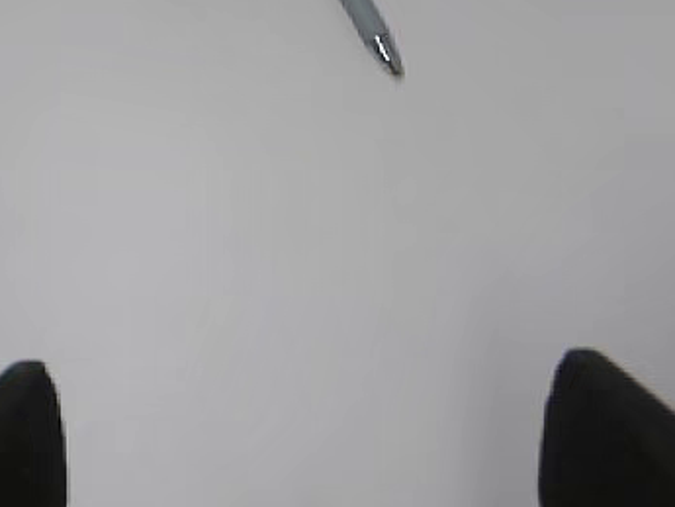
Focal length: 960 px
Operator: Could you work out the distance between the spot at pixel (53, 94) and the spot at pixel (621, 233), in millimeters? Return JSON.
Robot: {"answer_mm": 232}
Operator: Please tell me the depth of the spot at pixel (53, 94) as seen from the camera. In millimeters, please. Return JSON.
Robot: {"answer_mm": 388}
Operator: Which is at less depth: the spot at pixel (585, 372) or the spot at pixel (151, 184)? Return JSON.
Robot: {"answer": "spot at pixel (585, 372)"}
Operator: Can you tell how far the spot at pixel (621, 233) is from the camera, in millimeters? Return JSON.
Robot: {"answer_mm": 368}
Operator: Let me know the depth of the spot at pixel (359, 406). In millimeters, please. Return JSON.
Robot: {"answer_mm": 358}
